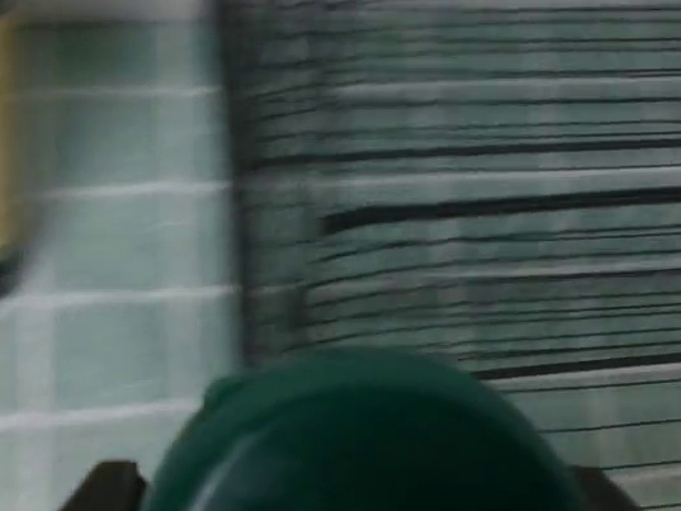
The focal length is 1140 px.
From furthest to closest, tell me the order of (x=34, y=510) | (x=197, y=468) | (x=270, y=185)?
(x=270, y=185) → (x=34, y=510) → (x=197, y=468)

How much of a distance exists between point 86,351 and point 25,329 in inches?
0.84

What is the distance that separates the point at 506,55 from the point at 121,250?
17.5 cm

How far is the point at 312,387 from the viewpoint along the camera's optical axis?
9.1 cm

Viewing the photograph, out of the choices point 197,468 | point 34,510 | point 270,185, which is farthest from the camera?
point 270,185

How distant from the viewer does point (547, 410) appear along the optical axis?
0.397 meters

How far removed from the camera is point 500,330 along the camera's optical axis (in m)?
0.407

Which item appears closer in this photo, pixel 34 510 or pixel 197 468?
pixel 197 468

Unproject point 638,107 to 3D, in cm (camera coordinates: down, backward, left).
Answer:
(-5.9, -46.1, -11.9)

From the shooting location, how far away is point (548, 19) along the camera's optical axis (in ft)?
1.551

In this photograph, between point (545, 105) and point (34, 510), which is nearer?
point (34, 510)

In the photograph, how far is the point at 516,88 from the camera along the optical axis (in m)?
0.453

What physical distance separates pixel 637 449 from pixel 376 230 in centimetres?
11.9

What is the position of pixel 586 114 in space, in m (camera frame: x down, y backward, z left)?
(-0.056, -0.454, -0.097)

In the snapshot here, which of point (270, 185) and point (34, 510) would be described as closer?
point (34, 510)

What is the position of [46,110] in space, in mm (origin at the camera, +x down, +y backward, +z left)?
(-52, -413, 106)

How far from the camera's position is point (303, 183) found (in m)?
0.413

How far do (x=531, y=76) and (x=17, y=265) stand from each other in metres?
0.213

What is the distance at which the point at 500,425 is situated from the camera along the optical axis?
0.300ft

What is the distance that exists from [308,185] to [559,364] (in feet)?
0.360

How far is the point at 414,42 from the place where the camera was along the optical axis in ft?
1.485

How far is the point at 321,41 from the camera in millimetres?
441

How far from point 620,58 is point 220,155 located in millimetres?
172
